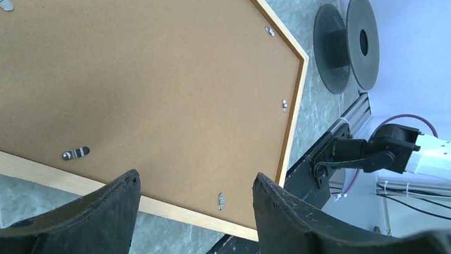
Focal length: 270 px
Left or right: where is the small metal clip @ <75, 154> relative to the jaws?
Left.
